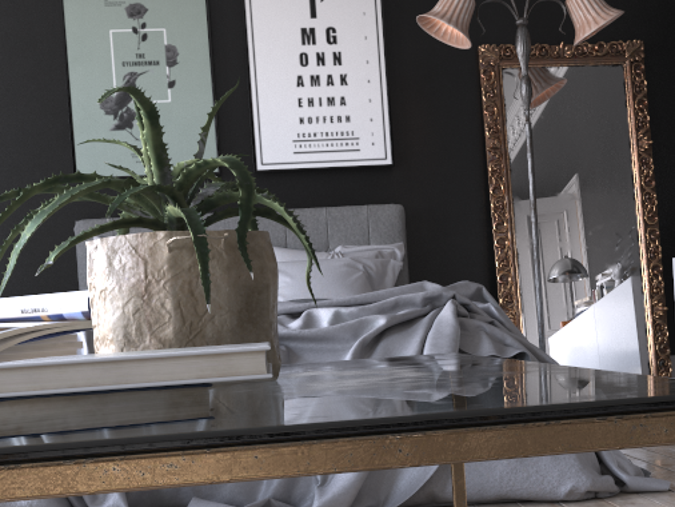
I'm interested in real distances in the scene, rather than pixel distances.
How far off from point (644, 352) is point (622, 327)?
0.65 ft

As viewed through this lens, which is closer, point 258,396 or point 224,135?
point 258,396

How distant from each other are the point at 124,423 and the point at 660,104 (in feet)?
21.3

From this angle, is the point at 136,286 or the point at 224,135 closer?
the point at 136,286

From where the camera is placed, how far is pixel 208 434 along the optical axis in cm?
80

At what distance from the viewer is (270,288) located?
1519 mm

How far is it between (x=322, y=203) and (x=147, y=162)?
5.28 m

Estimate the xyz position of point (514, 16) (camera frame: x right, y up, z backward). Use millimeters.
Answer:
(1030, 1370, -6956)

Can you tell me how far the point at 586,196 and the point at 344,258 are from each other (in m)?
1.56

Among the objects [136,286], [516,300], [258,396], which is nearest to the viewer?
[258,396]

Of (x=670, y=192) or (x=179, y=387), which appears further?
(x=670, y=192)

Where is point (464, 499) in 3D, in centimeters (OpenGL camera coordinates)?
(24, -47, -222)

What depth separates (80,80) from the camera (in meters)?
6.74

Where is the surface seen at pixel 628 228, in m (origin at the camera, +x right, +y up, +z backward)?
(1.69, 0.15, -6.79)

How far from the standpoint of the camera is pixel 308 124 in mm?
6797

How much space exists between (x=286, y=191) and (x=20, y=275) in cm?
152

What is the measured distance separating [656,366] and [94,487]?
621 cm

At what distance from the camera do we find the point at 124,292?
1.47 meters

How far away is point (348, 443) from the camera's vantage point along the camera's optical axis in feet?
2.62

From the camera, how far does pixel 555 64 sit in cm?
690

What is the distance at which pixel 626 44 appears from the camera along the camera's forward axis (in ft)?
22.7

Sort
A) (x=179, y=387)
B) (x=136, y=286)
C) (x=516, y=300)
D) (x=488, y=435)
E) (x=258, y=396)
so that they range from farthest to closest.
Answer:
(x=516, y=300), (x=136, y=286), (x=258, y=396), (x=179, y=387), (x=488, y=435)

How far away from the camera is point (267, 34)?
6.82 metres
